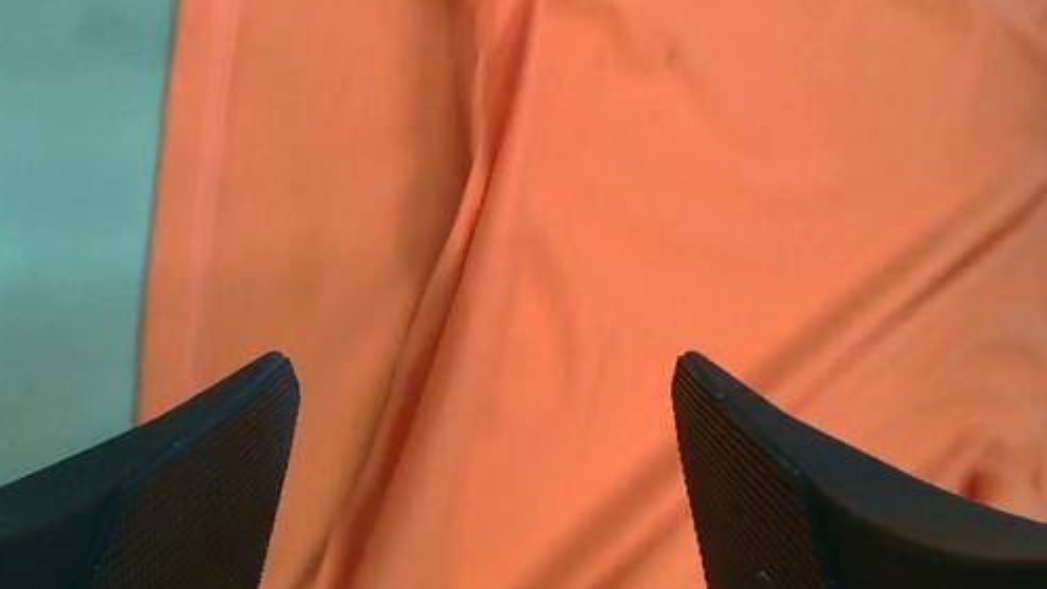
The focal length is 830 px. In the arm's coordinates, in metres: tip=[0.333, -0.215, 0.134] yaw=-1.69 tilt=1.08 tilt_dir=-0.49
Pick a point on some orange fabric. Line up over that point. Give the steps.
Orange fabric: at (562, 93)
Spot straight below the gripper: (269, 352)
Gap right in the image ≈ 0.111 m
Gap up in the image ≈ 0.098 m
Image right, in the arm's axes = (cos(yaw), sin(yaw)) = (cos(-1.69), sin(-1.69)) = (-0.119, -0.993)
Image up, in the arm's axes = (-sin(yaw), cos(yaw)) = (0.993, -0.119)
Move = gap right × image right + gap up × image up = 0.111 × (-0.119, -0.993) + 0.098 × (0.993, -0.119) = (0.084, -0.122) m
Target = tip + move = (0.333, -0.215) + (0.084, -0.122) = (0.417, -0.337) m
Length of the move = √(0.084² + (-0.122)²) = 0.148 m
Lined up before moving (within 0.02 m)? 0.148 ≥ 0.02, so no
